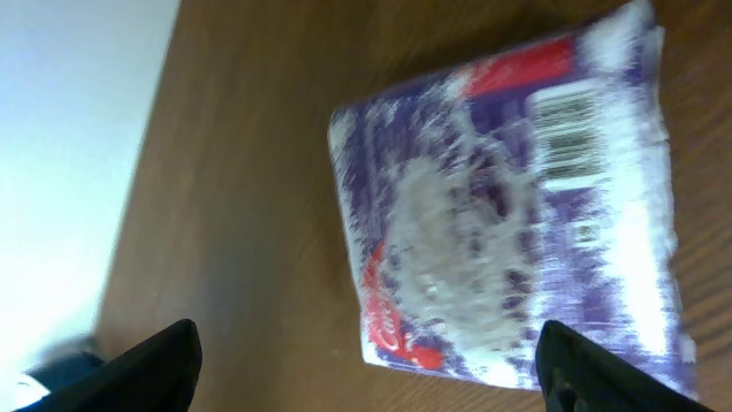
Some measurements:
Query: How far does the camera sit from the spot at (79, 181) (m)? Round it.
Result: About 0.39 m from the camera.
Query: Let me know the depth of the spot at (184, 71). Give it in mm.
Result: Depth: 342 mm.
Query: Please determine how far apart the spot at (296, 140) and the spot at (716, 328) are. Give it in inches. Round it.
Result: About 10 in.
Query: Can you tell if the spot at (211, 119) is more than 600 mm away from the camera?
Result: no
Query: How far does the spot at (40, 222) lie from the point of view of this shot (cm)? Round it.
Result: It's roughly 39 cm from the lens.
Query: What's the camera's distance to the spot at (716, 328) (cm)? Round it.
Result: Maybe 15 cm.
